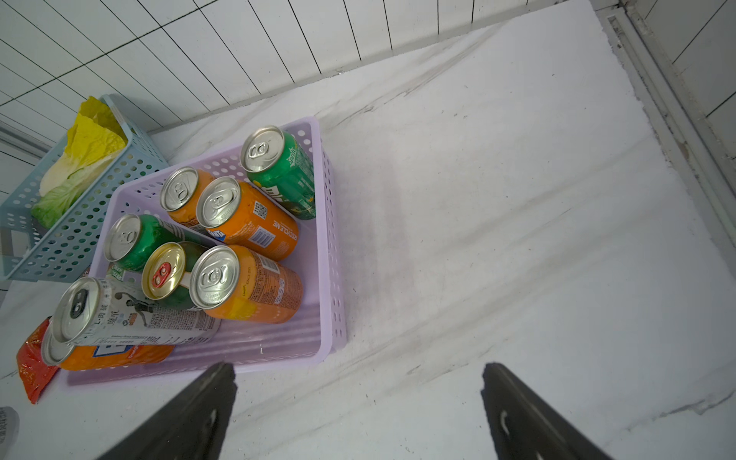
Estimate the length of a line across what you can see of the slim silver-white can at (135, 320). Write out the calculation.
True span ≈ 5.7 cm
Edges: (134, 344), (137, 285)
Span in pixels = √((137 − 134)² + (344 − 285)²) = 59 px
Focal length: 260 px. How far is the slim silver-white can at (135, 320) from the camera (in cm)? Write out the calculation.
Depth = focal length × true span ÷ span in pixels = 260 × 5.7 ÷ 59 = 25.1 cm
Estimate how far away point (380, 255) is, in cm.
31.6
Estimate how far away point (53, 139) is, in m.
0.64
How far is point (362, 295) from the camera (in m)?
0.30
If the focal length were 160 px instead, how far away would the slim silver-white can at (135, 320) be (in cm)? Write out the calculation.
Depth = focal length × true span ÷ span in pixels = 160 × 5.7 ÷ 59 = 15.5 cm
